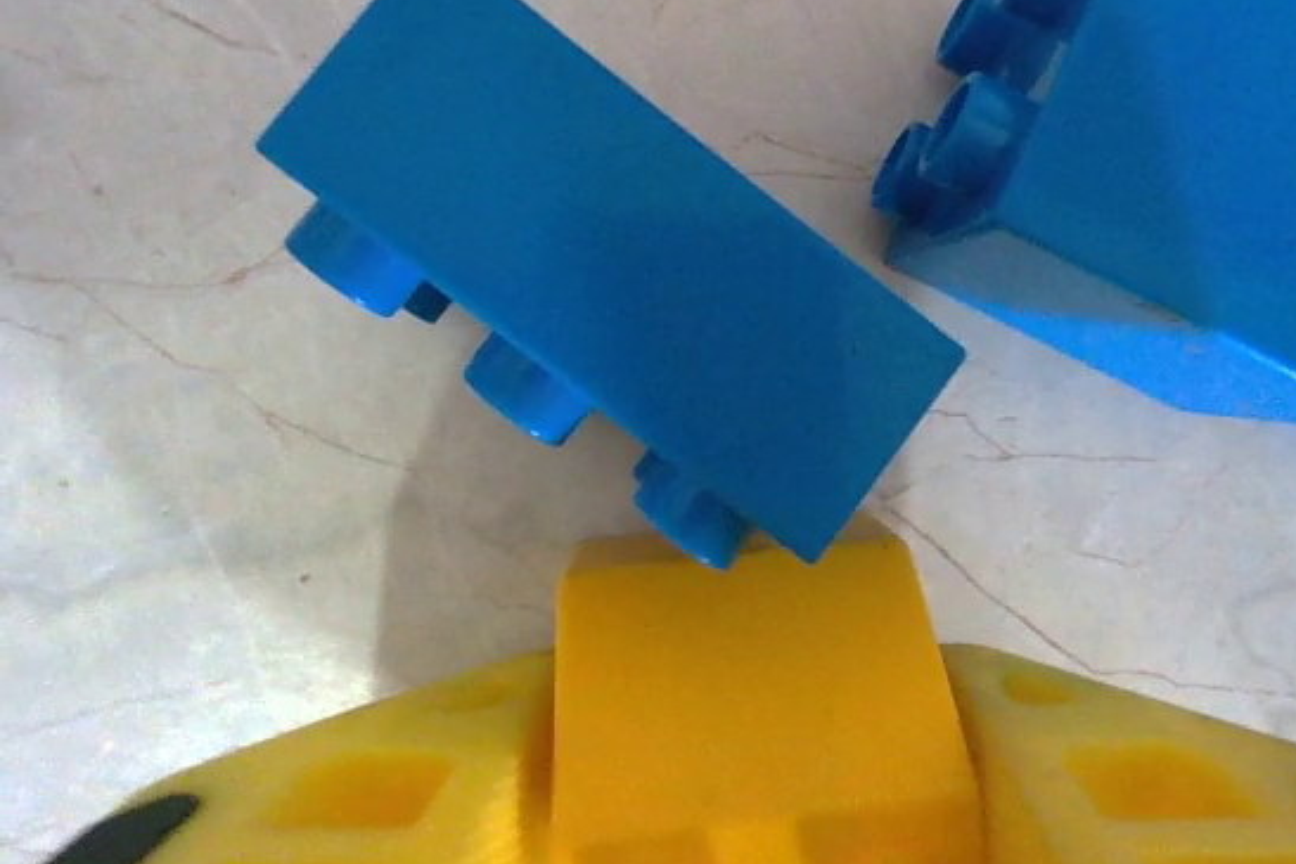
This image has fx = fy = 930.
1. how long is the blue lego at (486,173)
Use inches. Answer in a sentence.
The physical length of the blue lego at (486,173) comes to roughly 1.8 in.
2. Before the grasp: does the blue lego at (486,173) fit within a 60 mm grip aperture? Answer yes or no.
yes
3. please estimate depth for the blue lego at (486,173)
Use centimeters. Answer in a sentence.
The blue lego at (486,173) has a depth from the camera of 6.3 cm.
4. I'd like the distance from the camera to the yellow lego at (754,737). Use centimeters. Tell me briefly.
The depth of the yellow lego at (754,737) is 7.4 cm.
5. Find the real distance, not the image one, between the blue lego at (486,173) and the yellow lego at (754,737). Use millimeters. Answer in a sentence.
In the real scene, the blue lego at (486,173) and the yellow lego at (754,737) are separated by 48 mm, point to point.
